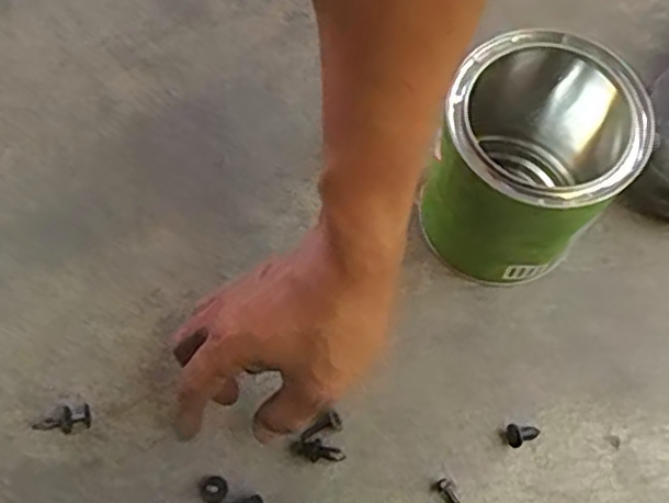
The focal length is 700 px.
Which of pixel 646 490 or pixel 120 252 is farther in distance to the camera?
pixel 120 252

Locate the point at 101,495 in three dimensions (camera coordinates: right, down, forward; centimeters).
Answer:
(-14.4, 15.1, 43.5)

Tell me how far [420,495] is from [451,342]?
98 millimetres

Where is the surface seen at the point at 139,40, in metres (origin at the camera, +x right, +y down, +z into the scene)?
(-0.153, -0.166, 0.555)

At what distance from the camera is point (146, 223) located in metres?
0.50

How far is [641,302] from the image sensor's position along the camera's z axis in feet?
1.55

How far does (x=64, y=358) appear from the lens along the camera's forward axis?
466 millimetres

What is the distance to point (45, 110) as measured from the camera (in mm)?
532

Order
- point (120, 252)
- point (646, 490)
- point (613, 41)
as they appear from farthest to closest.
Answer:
point (613, 41), point (120, 252), point (646, 490)

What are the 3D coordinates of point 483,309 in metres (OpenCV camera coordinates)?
(0.100, 0.039, 0.471)

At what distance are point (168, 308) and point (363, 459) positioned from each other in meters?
0.16

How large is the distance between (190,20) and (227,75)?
6.1 cm

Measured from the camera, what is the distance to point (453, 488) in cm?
43.1

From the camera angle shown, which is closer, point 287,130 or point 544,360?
point 544,360

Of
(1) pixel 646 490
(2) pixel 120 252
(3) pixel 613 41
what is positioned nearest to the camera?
(1) pixel 646 490

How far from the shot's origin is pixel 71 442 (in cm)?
44.7

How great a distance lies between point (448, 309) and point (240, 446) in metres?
0.16

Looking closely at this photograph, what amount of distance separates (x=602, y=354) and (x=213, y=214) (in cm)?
28.0

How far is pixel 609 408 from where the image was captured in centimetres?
44.7

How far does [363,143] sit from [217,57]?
11.30 inches

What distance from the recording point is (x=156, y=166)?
1.689ft

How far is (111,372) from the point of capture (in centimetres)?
46.4

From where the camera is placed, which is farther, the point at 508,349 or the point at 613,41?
the point at 613,41
